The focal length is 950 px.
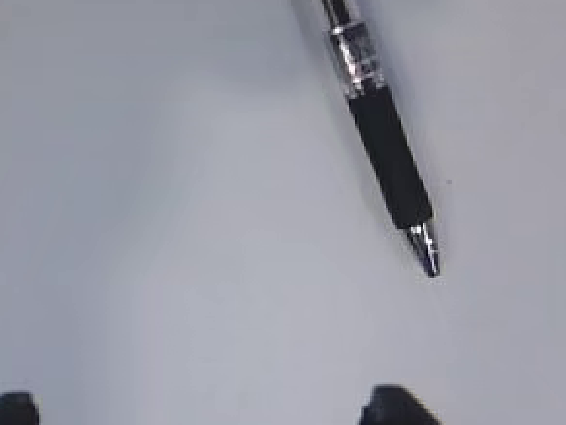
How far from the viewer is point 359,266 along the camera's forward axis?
0.273m

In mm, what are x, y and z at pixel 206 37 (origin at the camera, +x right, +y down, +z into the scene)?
(-21, -48, 260)

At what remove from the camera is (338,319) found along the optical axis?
0.275 m

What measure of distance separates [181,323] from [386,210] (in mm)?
67

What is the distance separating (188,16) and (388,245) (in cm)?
8.5

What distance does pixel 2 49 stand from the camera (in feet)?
0.847

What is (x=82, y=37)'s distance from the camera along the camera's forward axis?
25.9 cm

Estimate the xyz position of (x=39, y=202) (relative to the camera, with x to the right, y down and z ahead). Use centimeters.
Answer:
(-6.9, -0.3, 26.6)

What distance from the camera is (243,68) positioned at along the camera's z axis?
262 millimetres

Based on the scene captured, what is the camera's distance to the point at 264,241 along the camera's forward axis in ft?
0.887

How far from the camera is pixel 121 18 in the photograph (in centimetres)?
25.8

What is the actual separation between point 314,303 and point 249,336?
0.021 m

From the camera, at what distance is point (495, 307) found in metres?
0.277

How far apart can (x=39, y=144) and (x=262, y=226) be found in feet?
0.220

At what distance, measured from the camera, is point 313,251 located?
10.69 inches

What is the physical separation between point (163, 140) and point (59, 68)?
0.115ft

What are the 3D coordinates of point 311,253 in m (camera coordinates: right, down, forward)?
(0.008, 0.012, 0.272)

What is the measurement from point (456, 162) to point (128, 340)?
0.347ft
